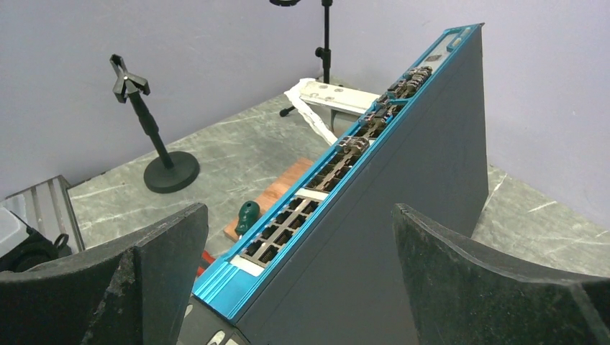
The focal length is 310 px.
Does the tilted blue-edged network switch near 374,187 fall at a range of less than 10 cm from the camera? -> No
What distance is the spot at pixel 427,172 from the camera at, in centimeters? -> 31
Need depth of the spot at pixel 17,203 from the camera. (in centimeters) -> 60
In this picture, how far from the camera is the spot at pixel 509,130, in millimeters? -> 580
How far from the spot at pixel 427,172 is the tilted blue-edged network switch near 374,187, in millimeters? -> 102
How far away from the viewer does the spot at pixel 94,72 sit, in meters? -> 0.58
